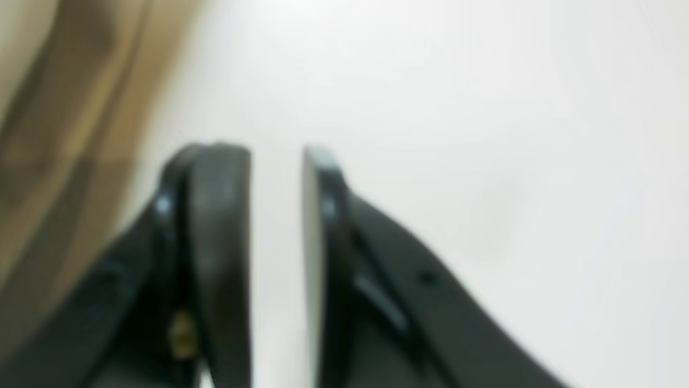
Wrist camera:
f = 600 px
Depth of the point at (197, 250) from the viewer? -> 0.089 m
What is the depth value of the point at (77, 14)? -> 0.159 m
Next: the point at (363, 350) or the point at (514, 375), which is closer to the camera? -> the point at (514, 375)
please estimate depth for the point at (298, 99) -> 0.163 m
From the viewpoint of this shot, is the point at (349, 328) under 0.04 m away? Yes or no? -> no
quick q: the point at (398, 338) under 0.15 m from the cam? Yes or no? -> yes
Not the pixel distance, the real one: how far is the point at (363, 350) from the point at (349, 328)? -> 0.004 m
